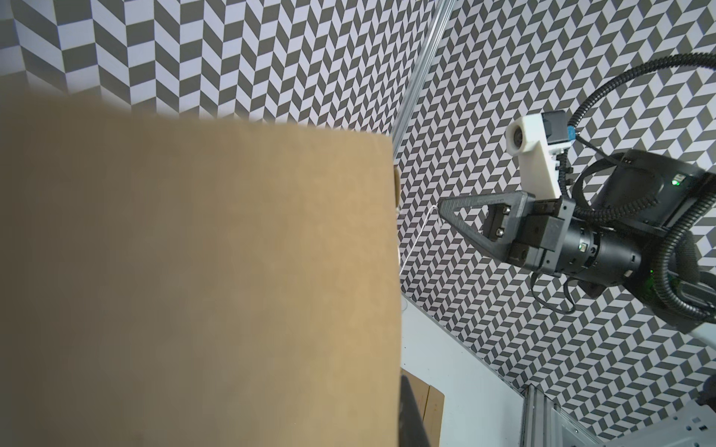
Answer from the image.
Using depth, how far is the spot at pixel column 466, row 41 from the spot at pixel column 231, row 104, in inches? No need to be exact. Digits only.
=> 23
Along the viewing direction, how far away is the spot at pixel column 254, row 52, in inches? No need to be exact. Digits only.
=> 15
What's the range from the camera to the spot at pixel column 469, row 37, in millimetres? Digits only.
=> 632
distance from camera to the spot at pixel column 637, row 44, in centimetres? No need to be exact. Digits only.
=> 50
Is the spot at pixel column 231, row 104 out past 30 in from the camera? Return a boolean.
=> false
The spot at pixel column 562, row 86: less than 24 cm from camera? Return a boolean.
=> false
